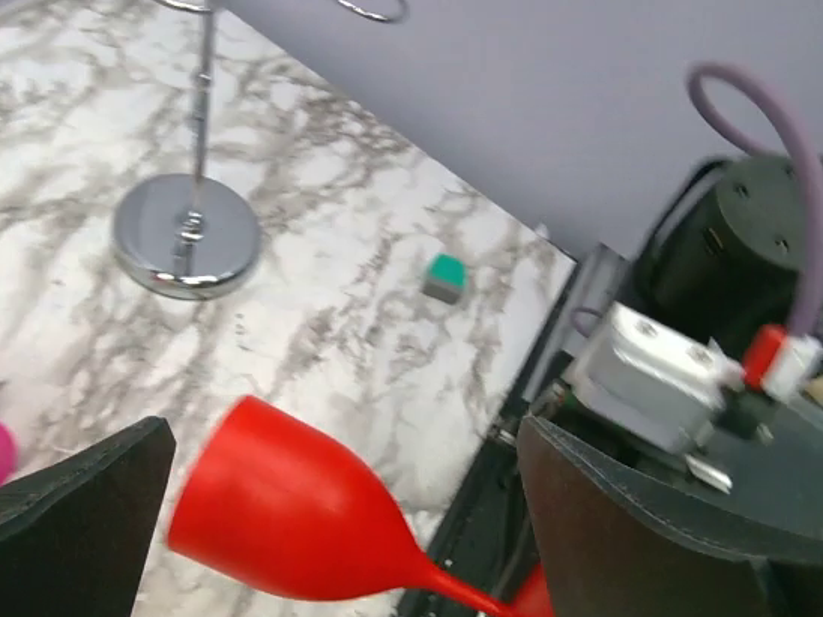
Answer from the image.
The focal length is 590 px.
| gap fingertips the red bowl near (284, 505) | 11.4 cm. |
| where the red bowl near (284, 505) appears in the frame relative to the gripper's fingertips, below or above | Below. |
